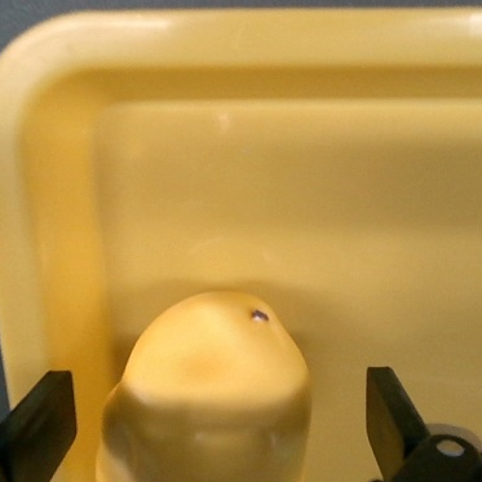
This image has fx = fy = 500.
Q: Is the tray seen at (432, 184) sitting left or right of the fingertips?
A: right
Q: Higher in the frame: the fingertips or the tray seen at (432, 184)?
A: the tray seen at (432, 184)
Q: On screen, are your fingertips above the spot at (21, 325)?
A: no
